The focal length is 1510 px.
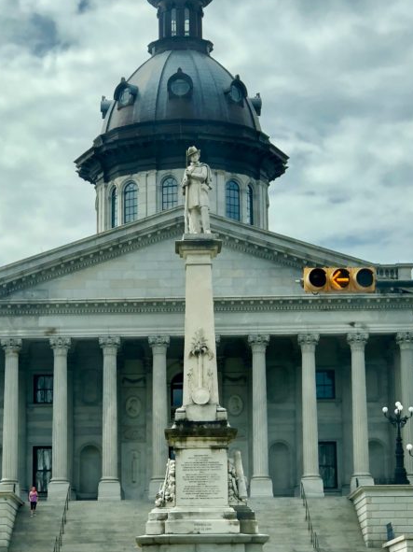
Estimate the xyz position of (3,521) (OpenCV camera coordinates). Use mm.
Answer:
(-8408, 10144, 62461)

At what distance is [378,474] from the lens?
243 ft

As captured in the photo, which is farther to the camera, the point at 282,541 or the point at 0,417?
the point at 0,417

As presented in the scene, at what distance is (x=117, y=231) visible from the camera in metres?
72.3

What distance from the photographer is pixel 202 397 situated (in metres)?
34.5

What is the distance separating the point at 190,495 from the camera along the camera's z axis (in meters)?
34.0

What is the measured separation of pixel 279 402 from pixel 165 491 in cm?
4137

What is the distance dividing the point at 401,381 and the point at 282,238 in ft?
28.7

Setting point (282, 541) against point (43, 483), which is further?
point (43, 483)

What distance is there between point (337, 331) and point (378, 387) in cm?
514

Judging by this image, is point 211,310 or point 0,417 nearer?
point 211,310

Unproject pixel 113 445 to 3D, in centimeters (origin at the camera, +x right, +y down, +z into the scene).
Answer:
(-435, 792, 7052)

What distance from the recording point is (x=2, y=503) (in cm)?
6287

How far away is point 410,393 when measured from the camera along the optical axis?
232 ft

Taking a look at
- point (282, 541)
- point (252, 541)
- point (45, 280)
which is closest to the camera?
point (252, 541)

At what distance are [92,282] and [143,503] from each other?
11.8 m

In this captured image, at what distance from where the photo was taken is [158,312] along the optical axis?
7179 cm

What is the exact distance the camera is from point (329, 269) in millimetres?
26783

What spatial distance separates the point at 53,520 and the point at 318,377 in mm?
17699

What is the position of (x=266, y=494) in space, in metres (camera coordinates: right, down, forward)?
(2.70, 9.89, 68.62)

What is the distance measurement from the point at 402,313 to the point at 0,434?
20.4 metres

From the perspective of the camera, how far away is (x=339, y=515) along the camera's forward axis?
6478 centimetres

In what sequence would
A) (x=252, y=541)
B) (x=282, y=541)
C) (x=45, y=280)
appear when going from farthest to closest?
(x=45, y=280)
(x=282, y=541)
(x=252, y=541)
